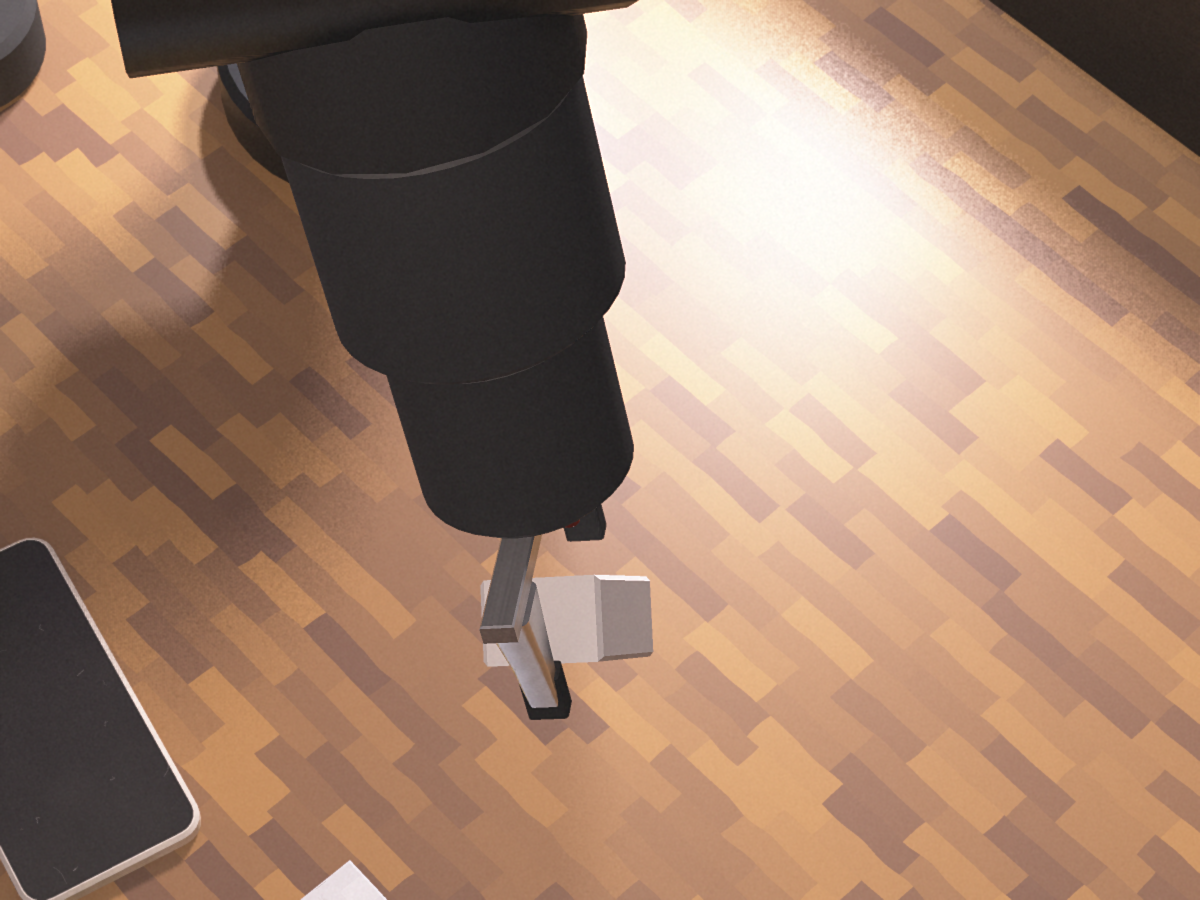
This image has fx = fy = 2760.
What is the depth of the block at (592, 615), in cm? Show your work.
Actual size: about 2.2 cm
Endpoints: (590, 575), (595, 661)
Apparent size = sqrt((595 - 590)^2 + (661 - 575)^2) = 86 px
Depth = focal length * actual size / apparent size = 2760 * 2.2 / 86 = 70.6 cm
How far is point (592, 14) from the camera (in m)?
1.239
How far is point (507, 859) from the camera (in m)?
1.012
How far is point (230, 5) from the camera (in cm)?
57.0
